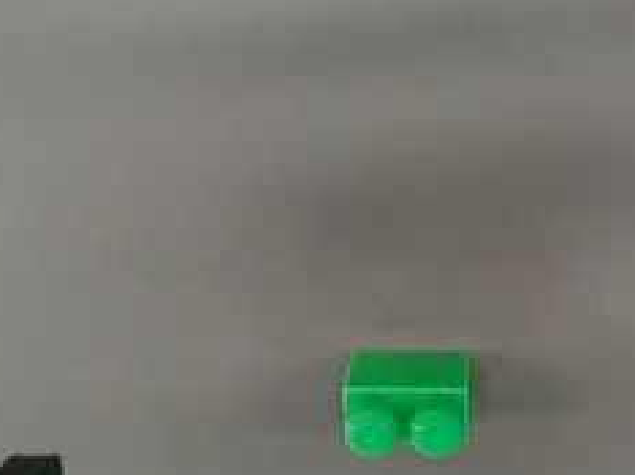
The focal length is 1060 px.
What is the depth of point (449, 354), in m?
0.551
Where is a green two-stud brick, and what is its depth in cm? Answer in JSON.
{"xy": [397, 394], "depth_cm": 51.8}
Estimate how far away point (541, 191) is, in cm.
52.7
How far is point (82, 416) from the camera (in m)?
0.570
